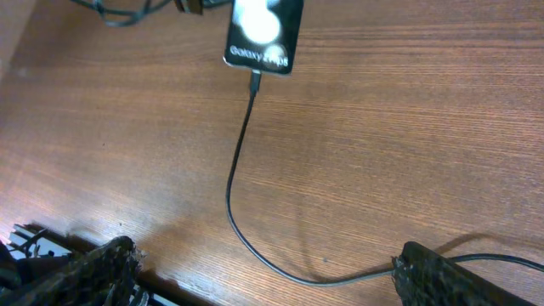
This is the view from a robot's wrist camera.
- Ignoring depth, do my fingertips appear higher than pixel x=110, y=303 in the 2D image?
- Yes.
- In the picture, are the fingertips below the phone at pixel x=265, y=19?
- Yes.
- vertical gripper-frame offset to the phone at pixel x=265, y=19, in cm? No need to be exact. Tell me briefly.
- Estimate: 8 cm up.
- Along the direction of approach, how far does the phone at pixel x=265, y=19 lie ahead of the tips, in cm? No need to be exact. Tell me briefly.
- Roughly 23 cm ahead of the tips.
